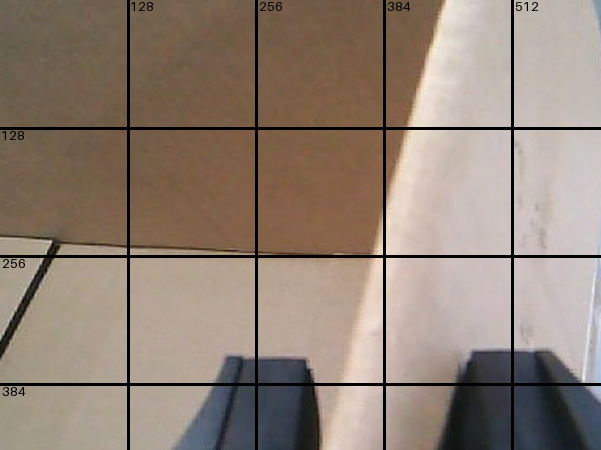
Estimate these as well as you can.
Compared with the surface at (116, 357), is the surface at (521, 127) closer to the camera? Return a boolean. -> True
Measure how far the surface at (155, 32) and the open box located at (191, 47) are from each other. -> Approximately 13 mm
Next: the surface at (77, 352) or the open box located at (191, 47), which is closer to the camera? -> The open box located at (191, 47)
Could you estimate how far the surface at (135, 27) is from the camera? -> Approximately 277 mm
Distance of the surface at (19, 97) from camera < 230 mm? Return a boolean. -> False
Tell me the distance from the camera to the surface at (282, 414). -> Approximately 93 mm
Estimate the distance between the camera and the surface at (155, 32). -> Approximately 276 mm
